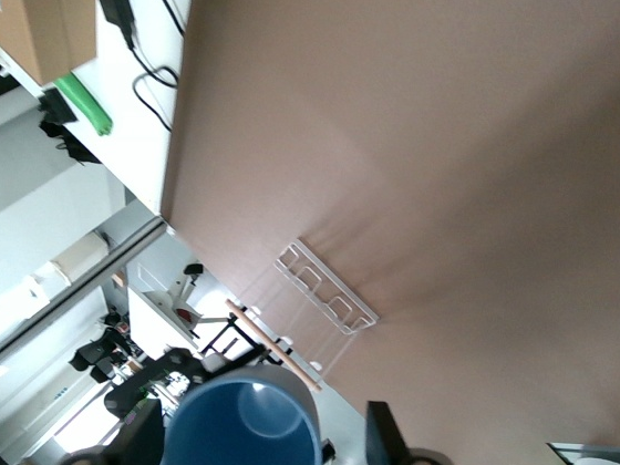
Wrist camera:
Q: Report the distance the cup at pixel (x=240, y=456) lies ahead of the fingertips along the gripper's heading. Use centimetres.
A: That'd be 9.0 centimetres.
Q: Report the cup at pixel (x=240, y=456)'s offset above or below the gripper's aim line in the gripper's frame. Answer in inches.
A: It's 2.8 inches down in the gripper's frame.
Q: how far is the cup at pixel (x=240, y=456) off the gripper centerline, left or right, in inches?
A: That's 0.9 inches left.
